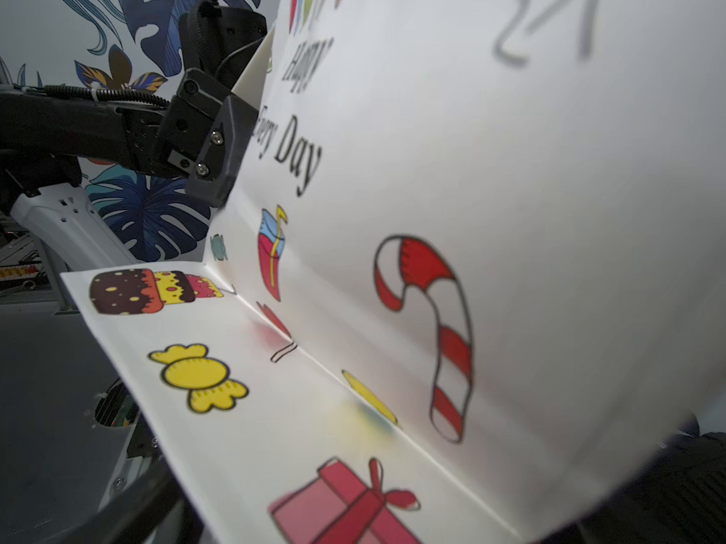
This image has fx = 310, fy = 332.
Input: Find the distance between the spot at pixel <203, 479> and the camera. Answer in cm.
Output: Looks like 6.7 cm.
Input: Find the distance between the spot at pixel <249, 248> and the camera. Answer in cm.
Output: Looks like 12.9 cm.
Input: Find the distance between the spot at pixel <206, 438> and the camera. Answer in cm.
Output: Looks like 7.6 cm.
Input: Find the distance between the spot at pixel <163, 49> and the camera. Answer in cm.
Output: Looks like 53.9 cm.
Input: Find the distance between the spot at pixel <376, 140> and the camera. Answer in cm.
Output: Looks like 6.9 cm.
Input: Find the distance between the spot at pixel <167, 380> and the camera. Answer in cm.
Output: Looks like 8.9 cm.
